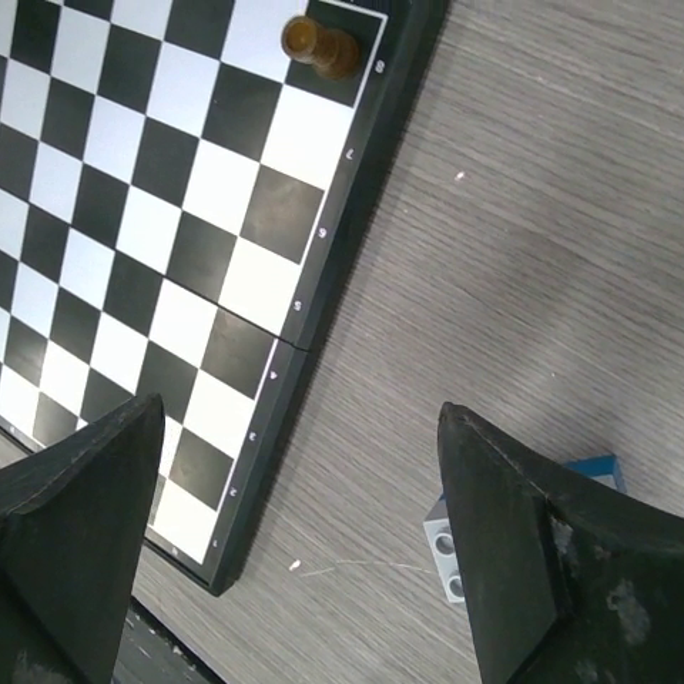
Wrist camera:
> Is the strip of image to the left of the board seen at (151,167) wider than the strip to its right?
no
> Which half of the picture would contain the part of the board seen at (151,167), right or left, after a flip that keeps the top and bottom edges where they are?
right
